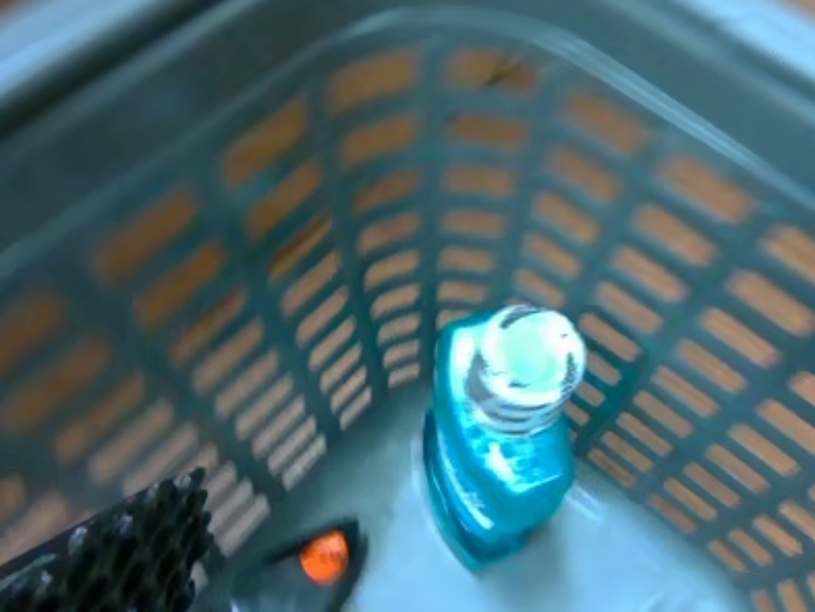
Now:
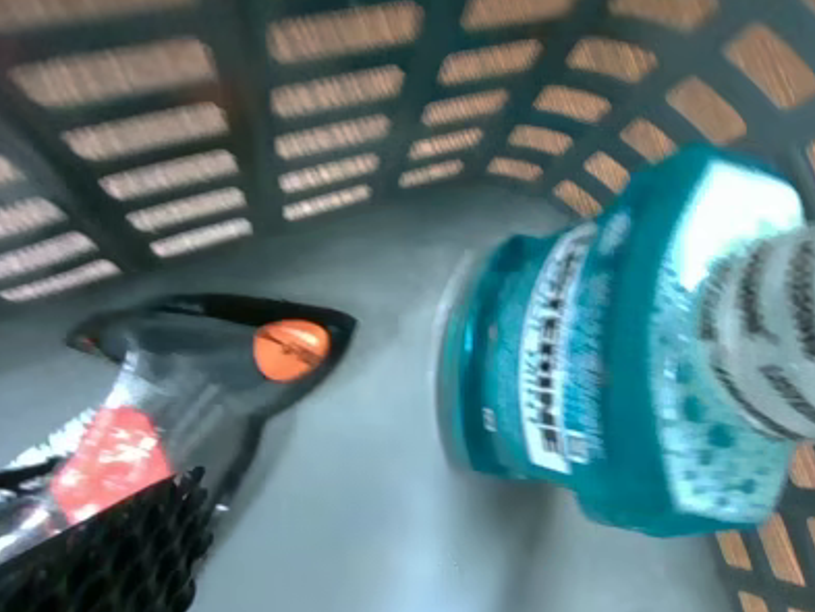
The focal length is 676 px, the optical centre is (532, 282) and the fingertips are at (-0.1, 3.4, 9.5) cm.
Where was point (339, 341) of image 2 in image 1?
[351, 534]
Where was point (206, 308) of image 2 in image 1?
[264, 561]
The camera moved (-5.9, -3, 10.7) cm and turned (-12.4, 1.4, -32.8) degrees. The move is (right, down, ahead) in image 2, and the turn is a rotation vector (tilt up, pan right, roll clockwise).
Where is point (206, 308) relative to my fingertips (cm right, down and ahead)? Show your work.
Same point in image 1: (264, 561)
Lens distortion: small
Without the rotation = (264, 561) rotated by (12.4, -1.4, 32.8) degrees = (190, 227)
Shift in y = 227 - 308 = -81 px
Pixels from centre = 227 - 282 = -55 px
Depth = (focal length × move down - pixels from centre × move ahead) / shift = (676 × (-3) - (-55) × 10.7) / (-81) = (-2028 - (-588.5)) / (-81) = -1439.5 / (-81) = 17.8 cm
Right of the camera = (x - centre x) × depth / focal length = (206 - 532) × 17.8 / 676 = -8.6 cm
Down from the camera = (y - centre y) × depth / focal length = (308 - 282) × 17.8 / 676 = 0.7 cm
Offset = (right, down, depth) - fingertips = (-8.6, 0.7, 17.8) - (-0.1, 3.4, 9.5) = (-8.5, -2.7, 8.3) cm
Between the fingers? no
